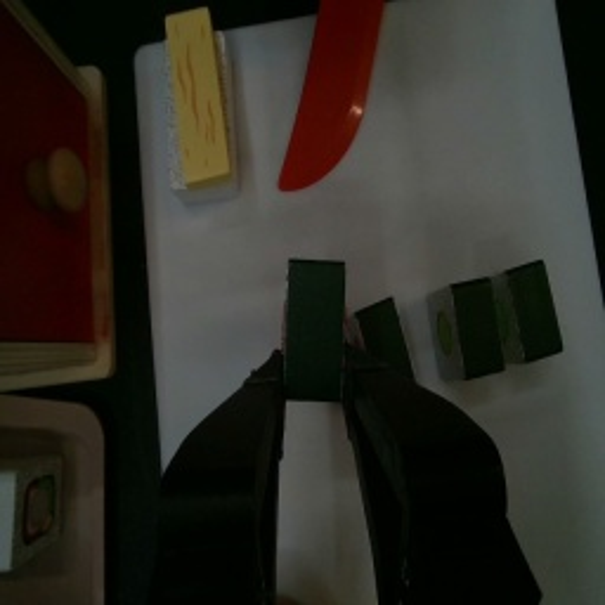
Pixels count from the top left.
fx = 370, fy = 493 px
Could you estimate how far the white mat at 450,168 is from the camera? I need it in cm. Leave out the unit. 22.5
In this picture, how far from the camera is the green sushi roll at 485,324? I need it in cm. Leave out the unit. 18.5
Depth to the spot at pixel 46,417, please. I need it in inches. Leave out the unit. 8.6
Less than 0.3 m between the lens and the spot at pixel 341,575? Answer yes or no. Yes.
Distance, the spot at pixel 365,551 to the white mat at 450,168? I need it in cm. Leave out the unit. 17.9
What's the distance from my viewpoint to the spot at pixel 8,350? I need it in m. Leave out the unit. 0.155
